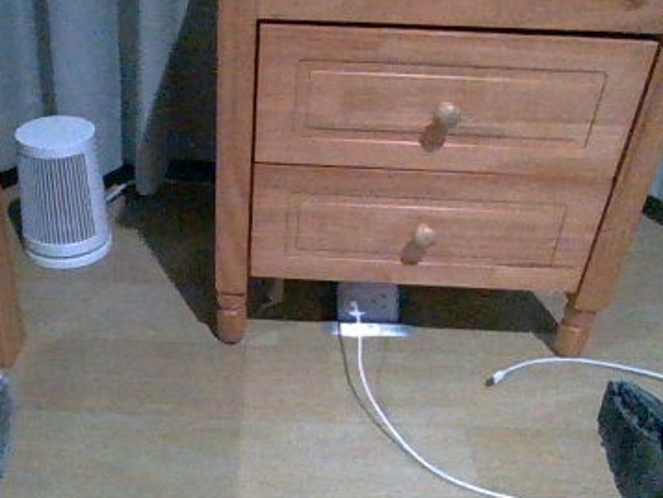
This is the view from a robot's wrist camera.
Tell me the distance from the viewpoint to the spot at (630, 88).
A) 379 millimetres
B) 763 millimetres
C) 188 millimetres
D) 94 millimetres
Answer:
B
What depth does the camera see the small white heater at (60, 188) at?
A) 979 millimetres
B) 1818 millimetres
C) 528 millimetres
D) 3373 millimetres
Answer:
A
in the picture how much farther away the spot at (84, 313) is than the spot at (415, 56)
A) 102 millimetres
B) 23 millimetres
C) 48 millimetres
D) 215 millimetres
Answer:
D
How far back from the lens is the nightstand at (446, 106)?
A) 757 millimetres
B) 1569 millimetres
Answer:
A
Are the camera and the spot at (370, 41) separated by more than 2000 millimetres?
A) Yes
B) No
Answer:
B
Looking at this photo, what's the depth of the spot at (99, 465)?
A) 1897 millimetres
B) 736 millimetres
C) 1181 millimetres
Answer:
B
Tell me how far into the scene the spot at (110, 207) sits, measured from the camera.
A) 278 millimetres
B) 135 millimetres
C) 1182 millimetres
D) 573 millimetres
Answer:
C
